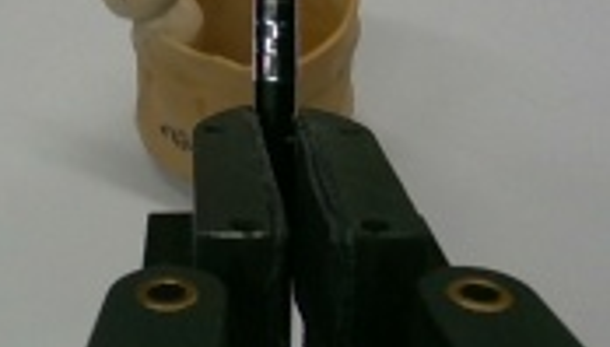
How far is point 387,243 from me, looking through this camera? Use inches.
About 3.0 inches.

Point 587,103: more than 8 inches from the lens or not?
yes

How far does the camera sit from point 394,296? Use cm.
Maybe 7.8 centimeters.

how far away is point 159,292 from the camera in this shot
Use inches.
The camera is 2.9 inches from point 159,292.

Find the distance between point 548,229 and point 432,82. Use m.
They're about 0.082 meters apart.

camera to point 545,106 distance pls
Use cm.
32.3 centimeters.

